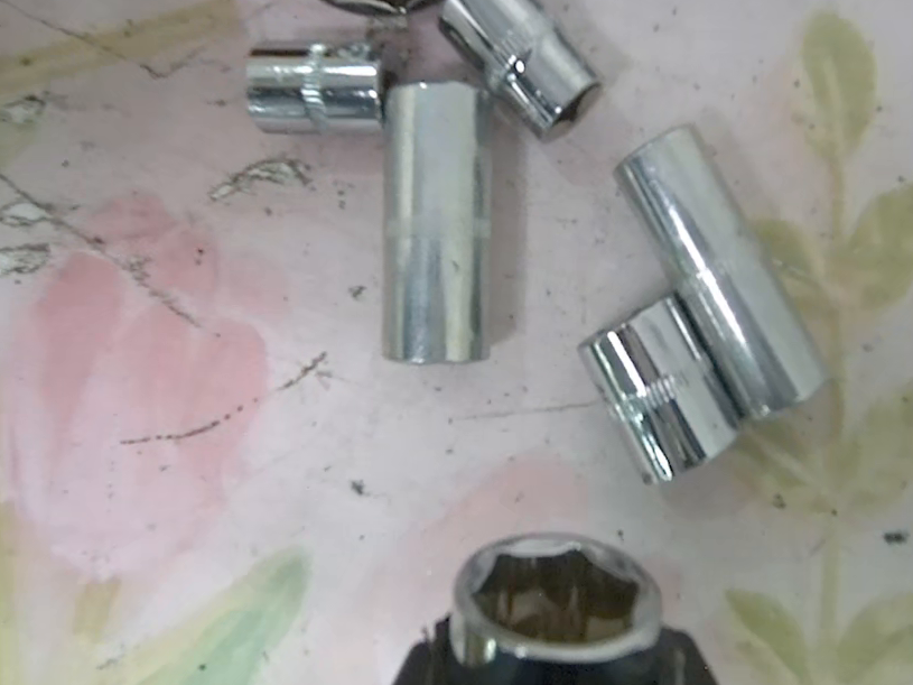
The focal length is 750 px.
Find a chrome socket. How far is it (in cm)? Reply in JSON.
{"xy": [496, 20], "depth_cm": 13.3}
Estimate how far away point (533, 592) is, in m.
0.09
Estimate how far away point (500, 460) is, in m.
0.14
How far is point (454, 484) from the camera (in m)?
0.15
